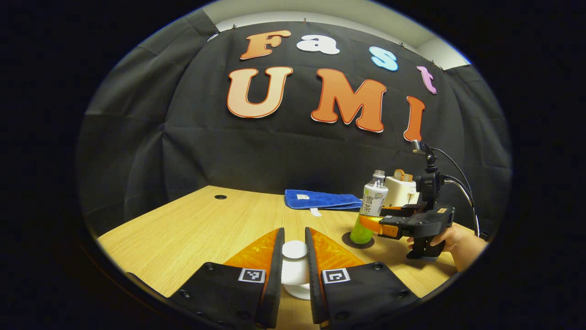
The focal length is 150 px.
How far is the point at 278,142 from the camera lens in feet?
2.125

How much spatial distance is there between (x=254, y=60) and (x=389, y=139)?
2.765 ft

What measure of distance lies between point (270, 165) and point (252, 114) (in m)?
0.283

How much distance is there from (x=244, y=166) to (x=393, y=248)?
2.303 feet

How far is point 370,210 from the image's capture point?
30.3cm

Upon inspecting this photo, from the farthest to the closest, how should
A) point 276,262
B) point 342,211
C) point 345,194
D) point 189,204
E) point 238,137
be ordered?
1. point 345,194
2. point 238,137
3. point 342,211
4. point 189,204
5. point 276,262

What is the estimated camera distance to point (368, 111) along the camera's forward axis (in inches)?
23.10

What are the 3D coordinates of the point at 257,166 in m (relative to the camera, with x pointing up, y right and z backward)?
(0.010, -0.168, -0.677)

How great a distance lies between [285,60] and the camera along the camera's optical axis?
54.3 centimetres

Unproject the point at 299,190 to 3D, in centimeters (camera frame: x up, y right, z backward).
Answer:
(-12.4, 3.2, -70.5)

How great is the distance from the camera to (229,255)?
0.235m

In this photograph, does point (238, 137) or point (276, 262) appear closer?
point (276, 262)

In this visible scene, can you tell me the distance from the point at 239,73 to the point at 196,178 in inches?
26.39

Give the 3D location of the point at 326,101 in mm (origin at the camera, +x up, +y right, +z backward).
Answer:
(339, 154, -588)

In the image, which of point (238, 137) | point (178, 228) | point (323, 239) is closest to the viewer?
point (323, 239)

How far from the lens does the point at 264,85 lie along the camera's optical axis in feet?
1.910

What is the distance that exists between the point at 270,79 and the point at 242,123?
277mm

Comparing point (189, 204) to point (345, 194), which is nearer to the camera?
point (189, 204)

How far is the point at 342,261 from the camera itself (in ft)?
0.261

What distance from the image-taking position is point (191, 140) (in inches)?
23.61

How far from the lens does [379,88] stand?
0.554 m

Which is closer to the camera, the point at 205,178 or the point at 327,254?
the point at 327,254

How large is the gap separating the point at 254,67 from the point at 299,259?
82.7cm
